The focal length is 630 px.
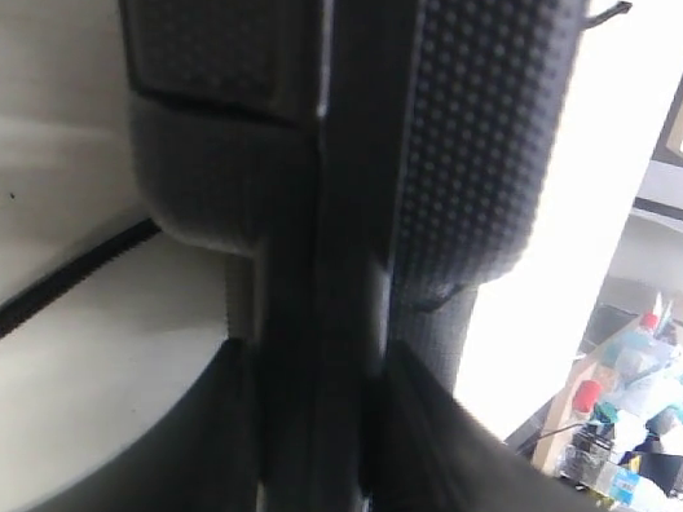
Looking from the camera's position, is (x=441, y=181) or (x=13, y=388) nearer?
(x=441, y=181)

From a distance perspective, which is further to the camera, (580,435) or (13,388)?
(580,435)

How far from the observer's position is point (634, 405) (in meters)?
1.284

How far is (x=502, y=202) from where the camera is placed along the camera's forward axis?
0.265ft

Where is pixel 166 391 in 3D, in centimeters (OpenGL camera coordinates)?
(-7.5, -5.8, -27.3)

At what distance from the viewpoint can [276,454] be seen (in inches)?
3.99

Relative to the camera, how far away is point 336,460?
0.329 ft

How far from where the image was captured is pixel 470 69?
7.4cm

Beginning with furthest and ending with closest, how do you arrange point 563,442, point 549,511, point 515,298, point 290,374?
point 563,442 → point 515,298 → point 290,374 → point 549,511

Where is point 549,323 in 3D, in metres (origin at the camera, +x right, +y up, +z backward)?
(0.247, -0.081, -0.770)

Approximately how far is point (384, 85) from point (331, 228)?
0.77 inches

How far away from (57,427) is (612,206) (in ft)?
2.466

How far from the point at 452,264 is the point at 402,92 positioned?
0.024m

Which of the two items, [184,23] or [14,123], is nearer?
[184,23]

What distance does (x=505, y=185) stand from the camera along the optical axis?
0.080 meters

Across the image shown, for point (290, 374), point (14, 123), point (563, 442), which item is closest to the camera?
point (290, 374)

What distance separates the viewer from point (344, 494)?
104mm

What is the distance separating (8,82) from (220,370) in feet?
0.422

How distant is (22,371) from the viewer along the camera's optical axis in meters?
0.214

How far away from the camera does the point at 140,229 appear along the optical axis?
9.07 inches

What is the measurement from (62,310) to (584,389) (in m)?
1.162

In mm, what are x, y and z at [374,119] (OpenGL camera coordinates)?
(4, 17, -77)

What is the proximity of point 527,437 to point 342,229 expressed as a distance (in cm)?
125.2
